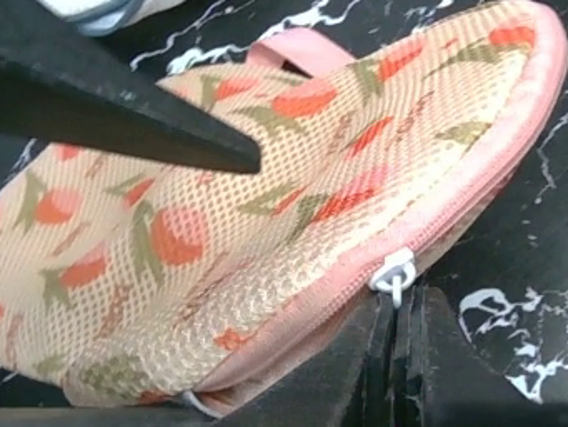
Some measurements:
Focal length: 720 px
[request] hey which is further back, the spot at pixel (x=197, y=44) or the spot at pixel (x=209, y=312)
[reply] The spot at pixel (x=197, y=44)
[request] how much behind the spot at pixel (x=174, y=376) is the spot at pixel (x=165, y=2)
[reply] 24.0 cm
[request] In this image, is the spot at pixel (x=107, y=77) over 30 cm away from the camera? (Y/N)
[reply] N
